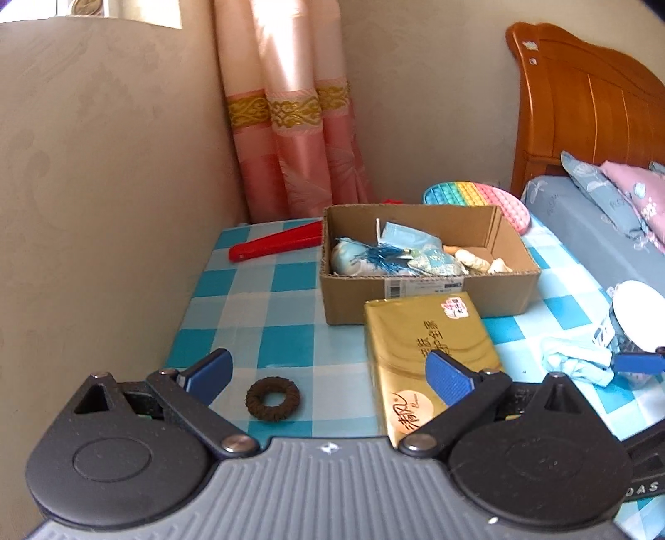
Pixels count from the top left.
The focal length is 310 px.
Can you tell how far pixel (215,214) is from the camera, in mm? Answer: 485 millimetres
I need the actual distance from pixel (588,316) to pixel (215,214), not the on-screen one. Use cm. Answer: 56.9 centimetres
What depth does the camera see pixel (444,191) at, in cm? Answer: 53.4 centimetres
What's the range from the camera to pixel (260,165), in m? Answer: 0.581 metres
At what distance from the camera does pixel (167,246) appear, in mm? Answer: 329 millimetres
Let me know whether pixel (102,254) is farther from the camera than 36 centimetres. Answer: Nope
